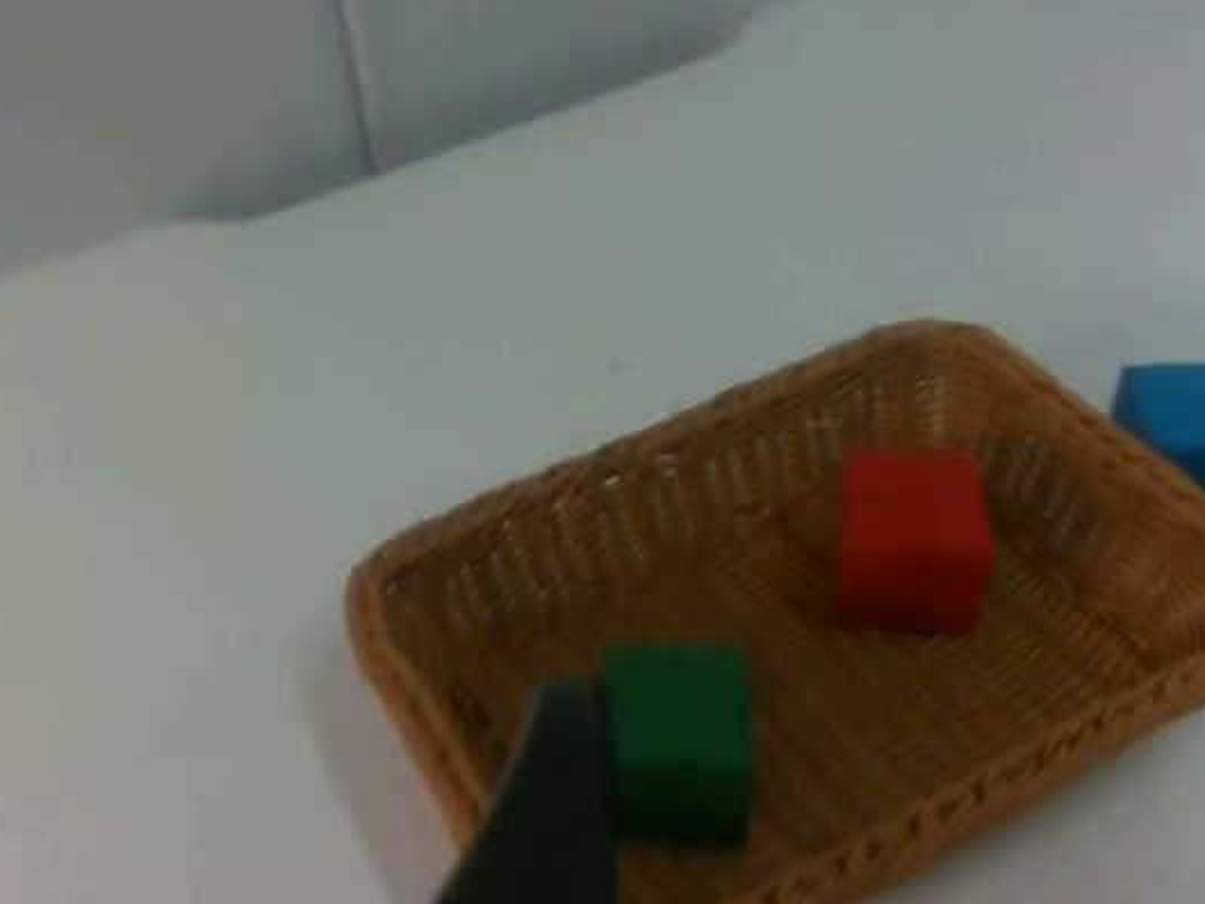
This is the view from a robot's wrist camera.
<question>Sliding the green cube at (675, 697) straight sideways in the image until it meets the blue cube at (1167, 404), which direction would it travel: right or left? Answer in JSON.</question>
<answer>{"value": "right"}</answer>
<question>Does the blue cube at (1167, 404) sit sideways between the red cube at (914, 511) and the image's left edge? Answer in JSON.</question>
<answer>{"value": "no"}</answer>
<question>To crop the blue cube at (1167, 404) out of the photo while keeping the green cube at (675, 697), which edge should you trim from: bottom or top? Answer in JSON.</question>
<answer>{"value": "top"}</answer>
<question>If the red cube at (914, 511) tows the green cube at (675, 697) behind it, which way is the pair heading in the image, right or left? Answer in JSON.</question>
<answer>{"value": "right"}</answer>
